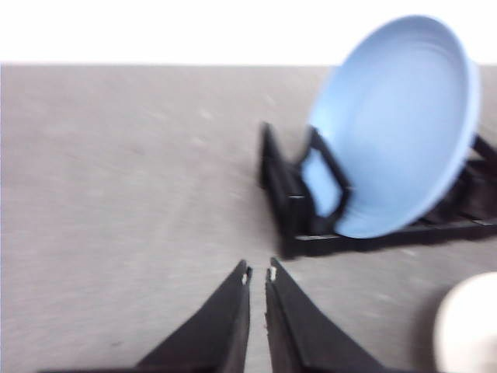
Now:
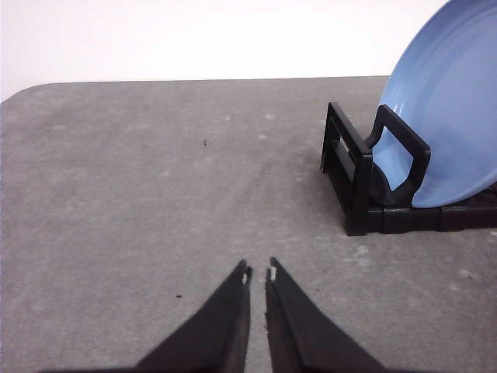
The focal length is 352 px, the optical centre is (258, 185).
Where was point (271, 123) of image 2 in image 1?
[208, 124]
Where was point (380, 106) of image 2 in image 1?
[313, 128]
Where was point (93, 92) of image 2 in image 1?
[5, 78]
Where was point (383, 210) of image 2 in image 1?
[313, 237]
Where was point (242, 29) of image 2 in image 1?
[174, 12]
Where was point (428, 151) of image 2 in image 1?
[352, 188]
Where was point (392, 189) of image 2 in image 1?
[321, 215]
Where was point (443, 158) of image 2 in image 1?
[367, 185]
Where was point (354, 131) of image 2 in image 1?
[286, 162]
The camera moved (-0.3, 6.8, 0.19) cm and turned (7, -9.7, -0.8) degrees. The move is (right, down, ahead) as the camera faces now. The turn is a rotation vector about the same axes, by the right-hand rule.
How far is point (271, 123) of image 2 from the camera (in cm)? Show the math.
Same point in image 1: (208, 124)
Lens distortion: small
Corrected for the turn = (208, 124) rotated by (-7, 9.7, 0.8) degrees = (269, 168)
Shift in y = 168 − 123 = 45 px
Pixels from centre = 168 − 185 = -17 px
Depth = (focal length × move down − pixels from centre × move ahead) ÷ shift = (352 × 6.8 − (-17) × 0.19) ÷ 45 = (2393.6 − (-3.23)) ÷ 45 = 2396.83 ÷ 45 = 53.3 cm
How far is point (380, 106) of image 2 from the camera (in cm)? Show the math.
Same point in image 1: (313, 128)
Lens distortion: small
Corrected for the turn = (313, 128) rotated by (-7, 9.7, 0.8) degrees = (376, 171)
Shift in y = 171 − 106 = 65 px
Pixels from centre = 171 − 185 = -14 px
Depth = (focal length × move down − pixels from centre × move ahead) ÷ shift = (352 × 6.8 − (-14) × 0.19) ÷ 65 = (2393.6 − (-2.66)) ÷ 65 = 2396.26 ÷ 65 = 36.9 cm
